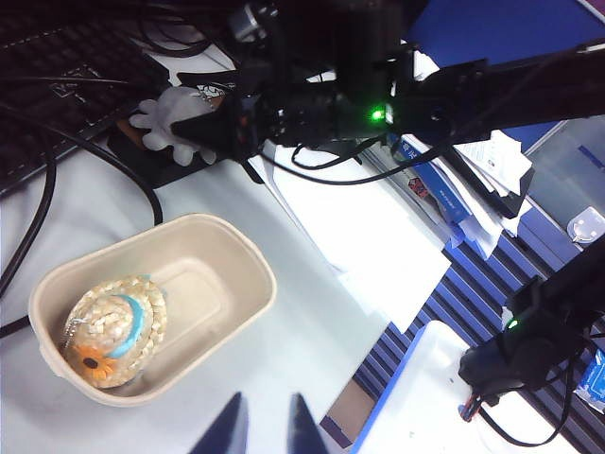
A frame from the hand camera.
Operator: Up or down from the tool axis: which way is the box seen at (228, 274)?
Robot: Down.
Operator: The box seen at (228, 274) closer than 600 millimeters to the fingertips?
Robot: Yes.
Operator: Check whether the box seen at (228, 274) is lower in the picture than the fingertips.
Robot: No.
